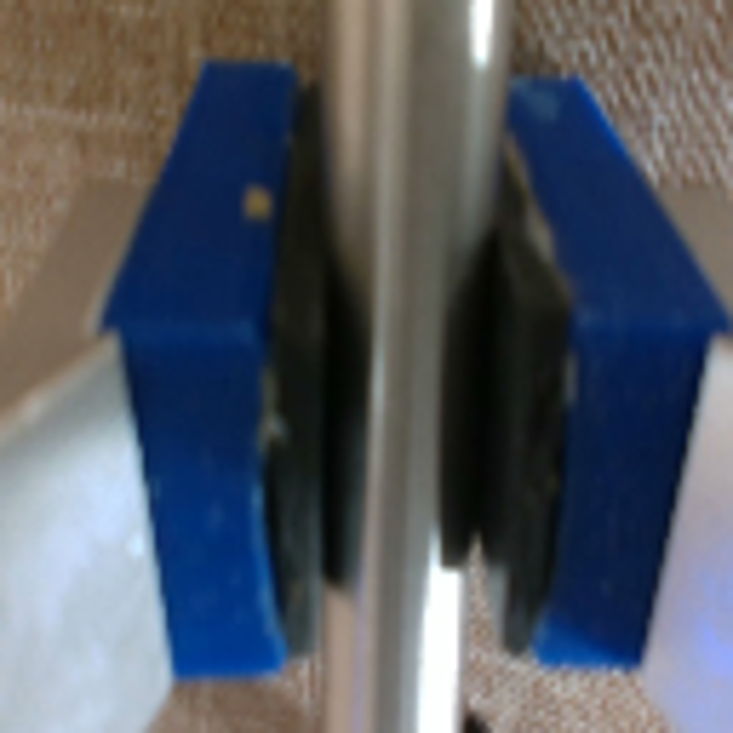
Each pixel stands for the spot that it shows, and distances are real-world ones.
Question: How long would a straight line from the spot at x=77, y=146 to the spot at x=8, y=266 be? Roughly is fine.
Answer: 58 mm.

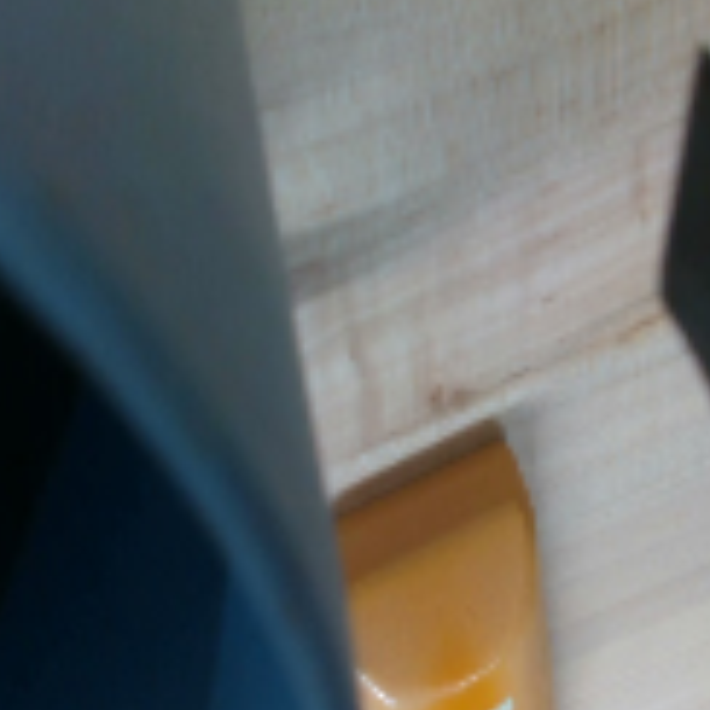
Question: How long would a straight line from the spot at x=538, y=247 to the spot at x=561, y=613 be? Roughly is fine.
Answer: 88 mm.

